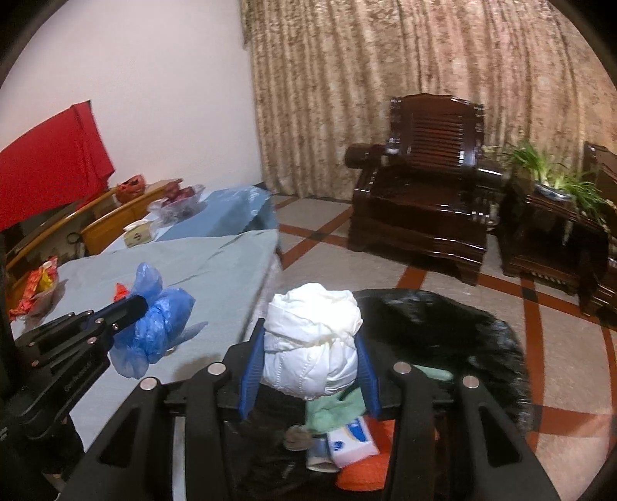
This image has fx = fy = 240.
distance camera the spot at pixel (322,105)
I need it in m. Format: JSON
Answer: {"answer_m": 1.84}
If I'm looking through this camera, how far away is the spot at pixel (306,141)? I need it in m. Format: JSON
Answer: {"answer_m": 2.12}
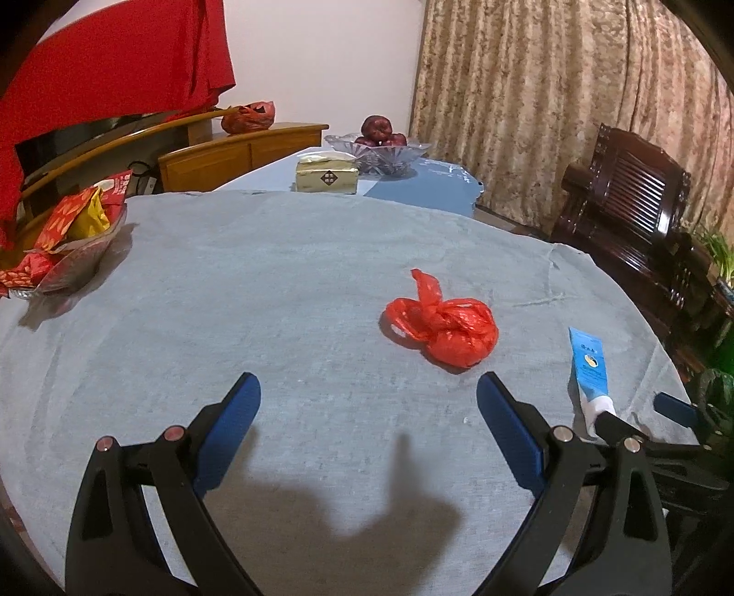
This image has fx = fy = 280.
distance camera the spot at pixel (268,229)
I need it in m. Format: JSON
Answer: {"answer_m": 0.37}
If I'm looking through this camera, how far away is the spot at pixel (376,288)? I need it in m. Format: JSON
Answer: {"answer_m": 0.29}
